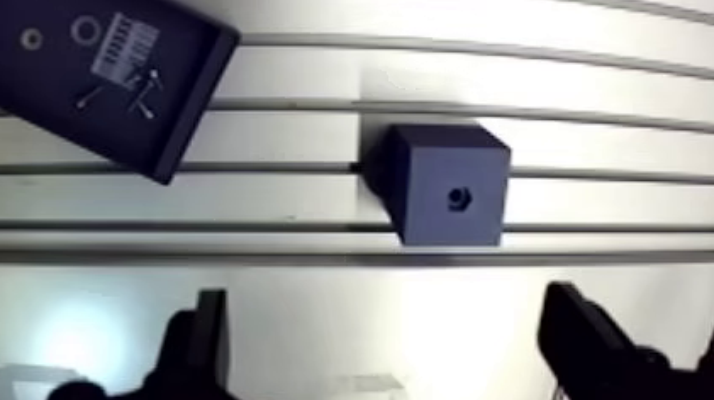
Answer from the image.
The dark cube seen at <448, 185> — depth? Round it. I'd say 46 cm.
Tell me the distance from the viewpoint to the bearing seen at <87, 31>. Round it. It's 44 cm away.
Estimate the camera's range to the point at <423, 204>. Round it. 46 cm from the camera.
Between the point at <182, 94> and the point at <706, 122>, which is at greater depth? The point at <706, 122> lies farther out.
how far away is the point at <650, 202> from the camera in this shot
Round it. It's roughly 56 cm from the lens.
Estimate how far from the lens the point at <134, 248> is. Round it. It's about 52 cm away.
